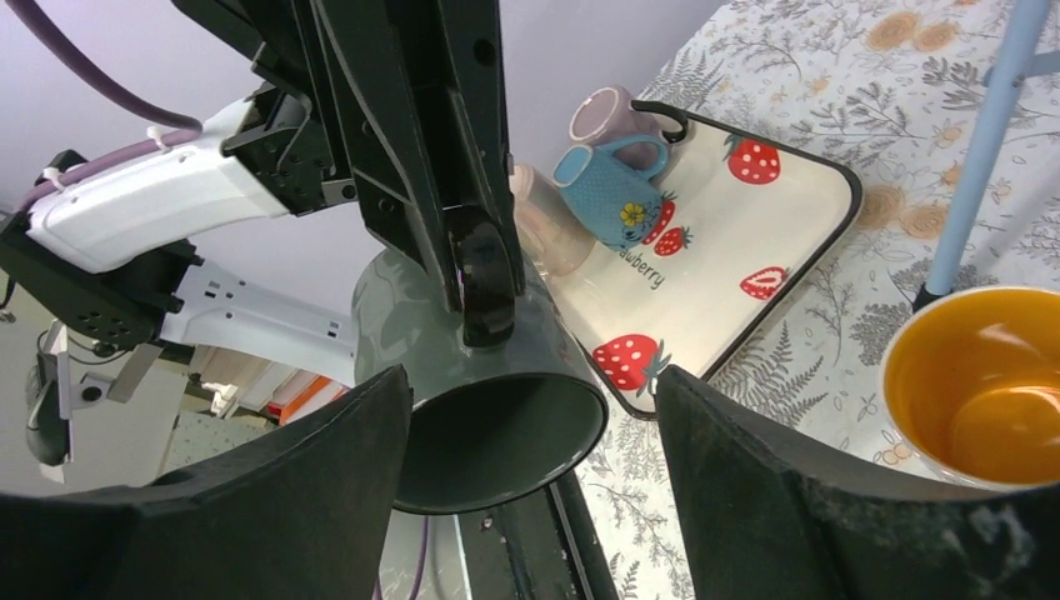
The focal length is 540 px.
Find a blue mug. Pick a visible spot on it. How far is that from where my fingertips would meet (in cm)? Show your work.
Where the fingertips would meet: pixel (532, 372), depth: about 14.9 cm
Blue mug: pixel (613, 199), depth: about 53.8 cm
Ahead = object depth - fingertip depth = 53.8 - 14.9 = 38.9 cm
Right of the fingertips: about 7.8 cm
Down from the fingertips: about -12.4 cm
Distance = sqrt(ahead^2 + right^2 + down^2) = sqrt(38.9^2 + 7.8^2 + (-12.4)^2) = 41.6 cm
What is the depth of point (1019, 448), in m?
0.286
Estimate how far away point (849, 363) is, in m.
0.374
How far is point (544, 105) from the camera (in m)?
0.740
